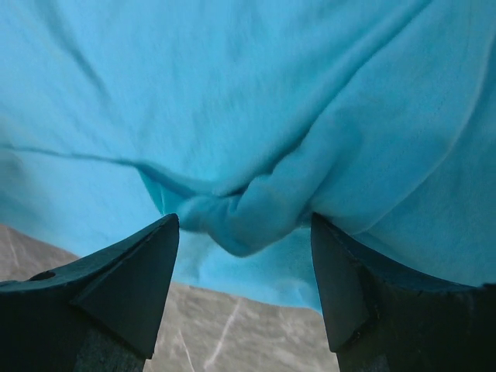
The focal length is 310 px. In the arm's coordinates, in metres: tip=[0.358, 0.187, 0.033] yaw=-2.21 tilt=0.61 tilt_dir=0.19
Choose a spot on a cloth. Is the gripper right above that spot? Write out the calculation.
Cloth: pixel (243, 116)
Spot straight below the gripper: (245, 220)
Gap right in the image ≈ -0.008 m
Gap up in the image ≈ 0.048 m
Image right, in the arm's axes = (cos(yaw), sin(yaw)) = (cos(-2.21), sin(-2.21)) = (-0.597, -0.803)
Image up, in the arm's axes = (-sin(yaw), cos(yaw)) = (0.803, -0.597)
Move = gap right × image right + gap up × image up = -0.008 × (-0.597, -0.803) + 0.048 × (0.803, -0.597) = (0.043, -0.022) m
Target = tip + move = (0.358, 0.187) + (0.043, -0.022) = (0.401, 0.165) m
Length of the move = √(0.043² + (-0.022)²) = 0.048 m
Lined up (within 0.02 m)? 0.048 ≥ 0.02, so no
